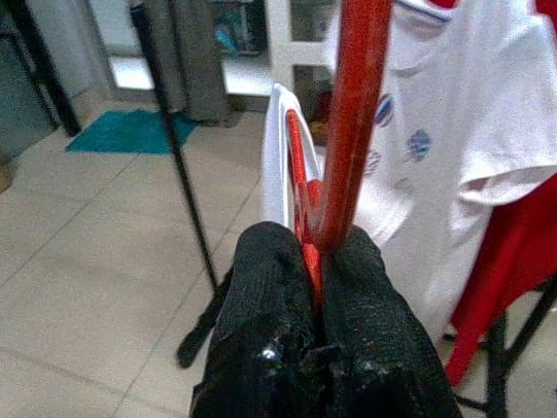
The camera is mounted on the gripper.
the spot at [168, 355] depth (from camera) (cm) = 94.4
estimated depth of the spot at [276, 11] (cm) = 105.2
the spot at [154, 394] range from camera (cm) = 88.1
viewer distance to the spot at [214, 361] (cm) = 6.3
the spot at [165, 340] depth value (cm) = 97.3
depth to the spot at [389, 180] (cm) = 63.0
